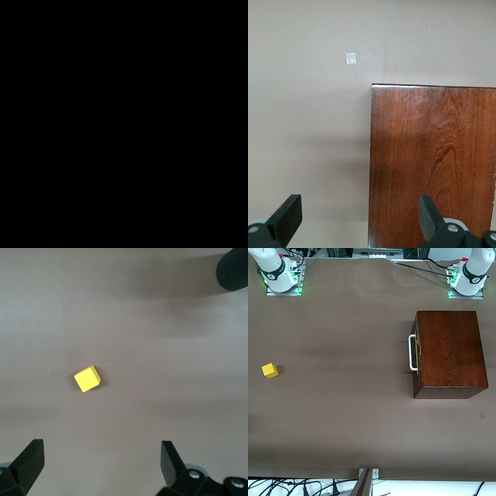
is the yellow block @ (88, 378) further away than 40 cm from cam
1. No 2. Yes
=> 2.
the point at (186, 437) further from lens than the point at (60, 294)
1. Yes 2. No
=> 1.
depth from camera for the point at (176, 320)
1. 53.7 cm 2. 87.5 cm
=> 1.
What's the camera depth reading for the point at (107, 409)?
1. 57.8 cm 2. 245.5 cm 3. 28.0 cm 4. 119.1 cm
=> 1.
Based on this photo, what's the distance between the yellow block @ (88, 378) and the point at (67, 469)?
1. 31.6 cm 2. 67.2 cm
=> 1.
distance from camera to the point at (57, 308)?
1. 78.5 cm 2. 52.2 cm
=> 2.
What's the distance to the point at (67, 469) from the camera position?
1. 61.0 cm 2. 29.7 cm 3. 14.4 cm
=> 1.
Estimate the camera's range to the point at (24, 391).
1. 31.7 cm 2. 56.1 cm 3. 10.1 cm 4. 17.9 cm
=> 2.
